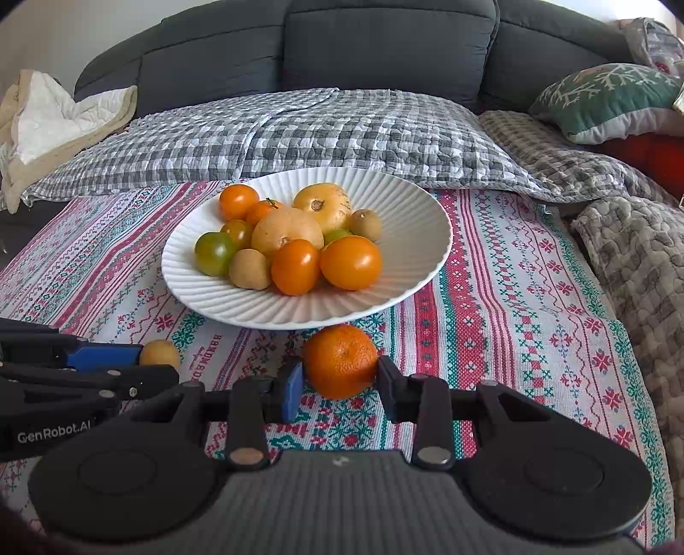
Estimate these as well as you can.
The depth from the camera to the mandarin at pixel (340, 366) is 0.13m.
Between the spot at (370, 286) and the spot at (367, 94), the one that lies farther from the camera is the spot at (367, 94).
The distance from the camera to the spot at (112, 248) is 0.28m.
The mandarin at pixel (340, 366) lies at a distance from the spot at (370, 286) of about 0.07m.
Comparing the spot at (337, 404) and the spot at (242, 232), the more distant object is the spot at (242, 232).
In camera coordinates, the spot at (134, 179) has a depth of 0.41m.
